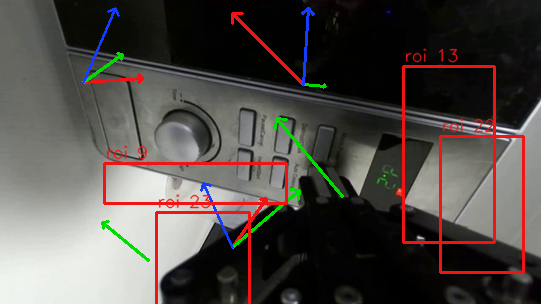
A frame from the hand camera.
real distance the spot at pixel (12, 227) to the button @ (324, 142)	20.9 cm.
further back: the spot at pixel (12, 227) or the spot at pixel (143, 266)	The spot at pixel (143, 266).
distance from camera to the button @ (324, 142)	16.3 cm.
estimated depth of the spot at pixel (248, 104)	16.2 cm.
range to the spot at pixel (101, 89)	18.3 cm.
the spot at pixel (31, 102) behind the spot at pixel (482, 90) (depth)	5.5 cm.
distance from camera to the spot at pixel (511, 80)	12.7 cm.
